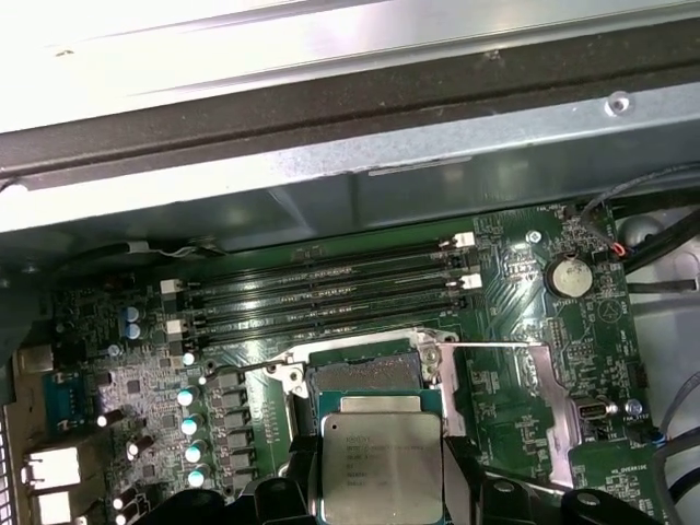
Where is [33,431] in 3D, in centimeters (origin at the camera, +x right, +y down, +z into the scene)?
(-15.3, 7.9, 20.7)

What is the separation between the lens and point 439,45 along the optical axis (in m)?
0.257

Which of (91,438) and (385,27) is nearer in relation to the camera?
(91,438)

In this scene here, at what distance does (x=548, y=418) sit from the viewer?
22.1 cm

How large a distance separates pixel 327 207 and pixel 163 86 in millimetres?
170

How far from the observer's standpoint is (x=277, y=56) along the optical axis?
0.849ft

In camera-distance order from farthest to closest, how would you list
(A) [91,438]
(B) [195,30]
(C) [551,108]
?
(B) [195,30] → (A) [91,438] → (C) [551,108]

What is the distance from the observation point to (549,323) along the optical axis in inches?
8.81

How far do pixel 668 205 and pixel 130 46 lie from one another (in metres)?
0.329

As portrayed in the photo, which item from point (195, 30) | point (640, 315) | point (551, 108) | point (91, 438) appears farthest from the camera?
point (195, 30)

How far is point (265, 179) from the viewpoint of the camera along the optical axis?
8.1 centimetres

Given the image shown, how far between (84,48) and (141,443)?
23.6 cm

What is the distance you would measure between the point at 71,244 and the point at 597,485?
10.56 inches

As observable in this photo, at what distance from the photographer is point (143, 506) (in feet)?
0.719

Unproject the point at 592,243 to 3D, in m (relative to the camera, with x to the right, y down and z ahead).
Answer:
(0.128, -0.013, 0.226)

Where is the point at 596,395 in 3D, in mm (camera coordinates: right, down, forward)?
(128, 65, 222)

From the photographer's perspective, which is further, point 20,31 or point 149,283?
point 20,31

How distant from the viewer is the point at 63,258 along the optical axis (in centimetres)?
17.5

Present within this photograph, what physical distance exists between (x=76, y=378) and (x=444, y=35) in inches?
11.17

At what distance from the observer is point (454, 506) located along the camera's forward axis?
0.129 m

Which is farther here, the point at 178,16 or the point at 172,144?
the point at 178,16

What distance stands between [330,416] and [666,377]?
0.197 meters

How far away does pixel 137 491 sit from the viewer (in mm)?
223
